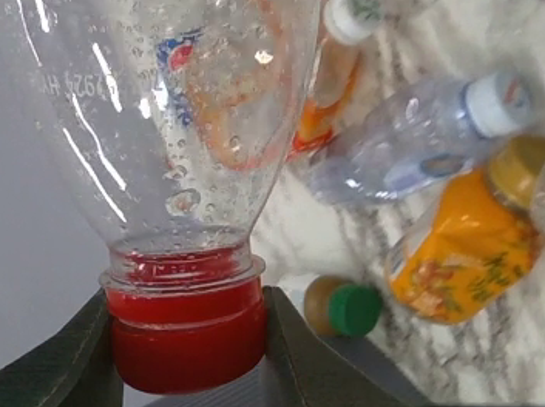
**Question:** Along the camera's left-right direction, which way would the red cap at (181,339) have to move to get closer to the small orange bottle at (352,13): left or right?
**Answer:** Right.

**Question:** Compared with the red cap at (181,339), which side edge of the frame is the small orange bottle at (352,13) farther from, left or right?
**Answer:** Left.

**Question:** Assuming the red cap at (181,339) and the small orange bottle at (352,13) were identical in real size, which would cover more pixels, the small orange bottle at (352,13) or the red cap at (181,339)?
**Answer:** The red cap.

